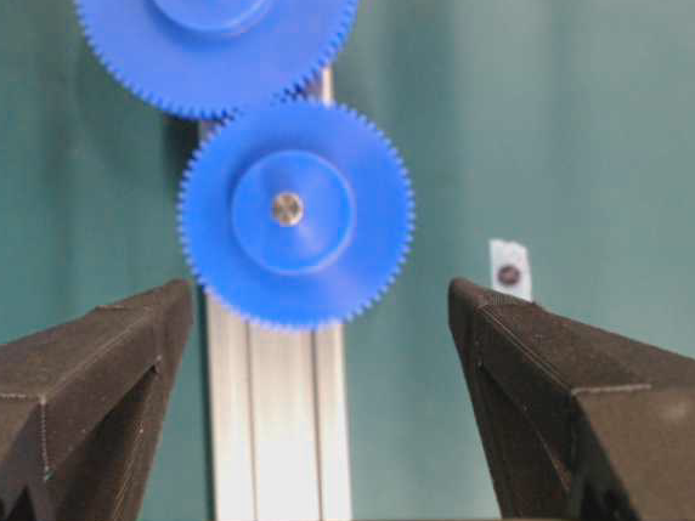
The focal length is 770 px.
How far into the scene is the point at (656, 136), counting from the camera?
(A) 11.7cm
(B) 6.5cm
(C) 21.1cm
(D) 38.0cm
D
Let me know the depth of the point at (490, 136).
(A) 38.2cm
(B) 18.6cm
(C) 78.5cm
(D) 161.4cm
A
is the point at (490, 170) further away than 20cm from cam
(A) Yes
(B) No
A
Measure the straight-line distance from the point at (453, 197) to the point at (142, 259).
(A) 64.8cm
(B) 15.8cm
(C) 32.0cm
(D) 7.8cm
B
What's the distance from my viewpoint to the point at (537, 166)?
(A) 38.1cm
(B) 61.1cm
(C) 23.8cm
A
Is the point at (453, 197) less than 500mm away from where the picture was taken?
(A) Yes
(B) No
A
